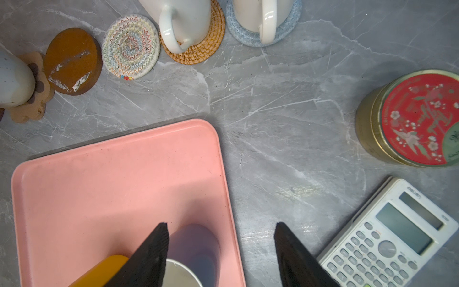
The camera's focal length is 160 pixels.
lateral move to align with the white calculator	0.21 metres right
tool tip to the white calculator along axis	0.06 metres
